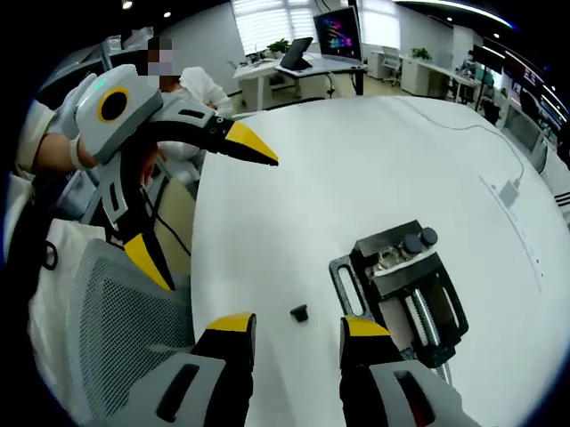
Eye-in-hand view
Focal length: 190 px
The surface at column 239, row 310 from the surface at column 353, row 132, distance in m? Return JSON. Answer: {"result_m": 0.397}
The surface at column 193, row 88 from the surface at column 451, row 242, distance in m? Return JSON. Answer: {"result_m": 1.029}
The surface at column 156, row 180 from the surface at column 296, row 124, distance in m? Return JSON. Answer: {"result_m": 1.849}
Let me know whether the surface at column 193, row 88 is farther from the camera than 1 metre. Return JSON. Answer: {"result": false}
